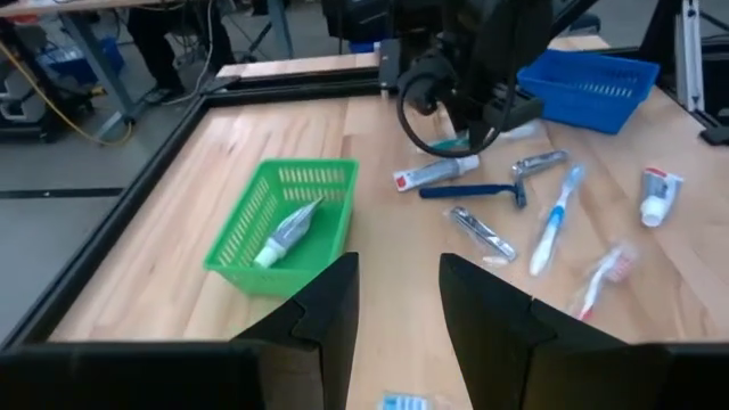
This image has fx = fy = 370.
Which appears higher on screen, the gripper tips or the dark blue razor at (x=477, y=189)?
The dark blue razor at (x=477, y=189) is higher in the camera image.
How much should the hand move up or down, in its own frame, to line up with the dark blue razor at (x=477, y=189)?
The gripper should go 65 millimetres down.
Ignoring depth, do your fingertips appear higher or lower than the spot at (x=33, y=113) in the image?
The fingertips are lower in the image.
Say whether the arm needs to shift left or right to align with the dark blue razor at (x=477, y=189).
That's right.
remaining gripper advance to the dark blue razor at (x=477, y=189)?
Approx. 295 millimetres.
